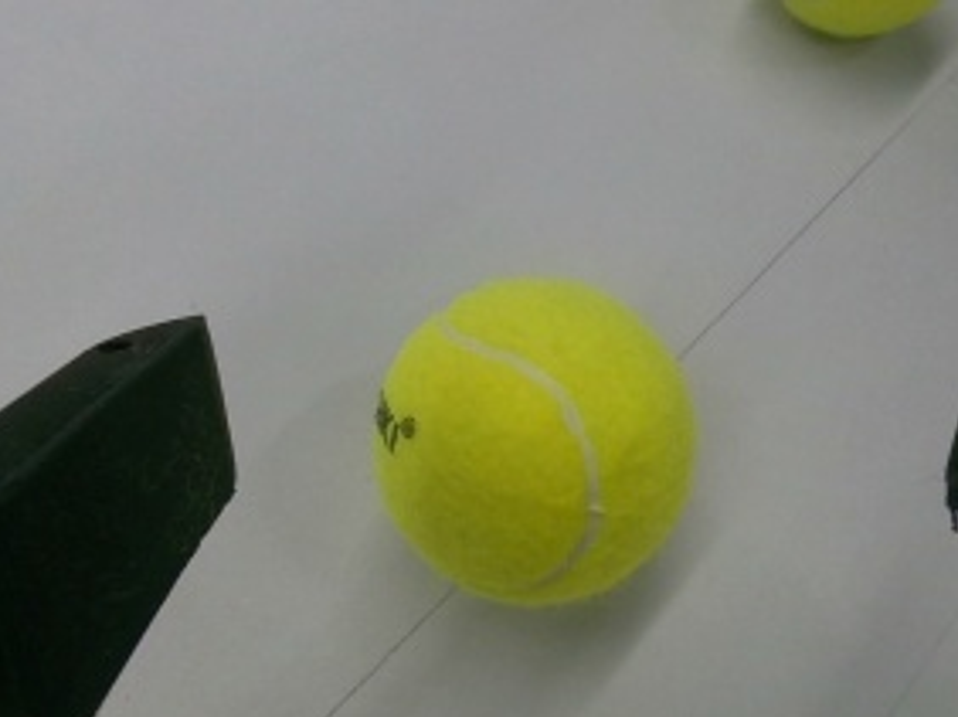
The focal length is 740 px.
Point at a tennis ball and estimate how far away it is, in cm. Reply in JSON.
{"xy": [535, 412], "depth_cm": 12.5}
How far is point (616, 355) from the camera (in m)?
0.134
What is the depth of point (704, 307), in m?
0.209
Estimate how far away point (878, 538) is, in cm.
18.2
